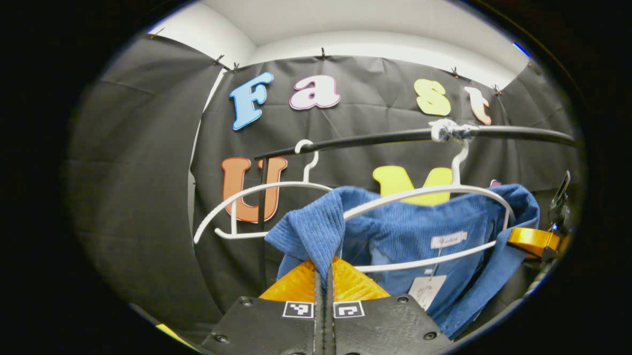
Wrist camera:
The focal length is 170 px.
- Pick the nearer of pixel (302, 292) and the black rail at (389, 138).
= pixel (302, 292)
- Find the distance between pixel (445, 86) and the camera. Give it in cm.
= 54
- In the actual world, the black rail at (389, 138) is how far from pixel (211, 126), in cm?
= 82
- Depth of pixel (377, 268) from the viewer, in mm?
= 146
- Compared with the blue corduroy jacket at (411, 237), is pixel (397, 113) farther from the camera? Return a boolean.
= true
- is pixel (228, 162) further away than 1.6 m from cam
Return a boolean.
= false
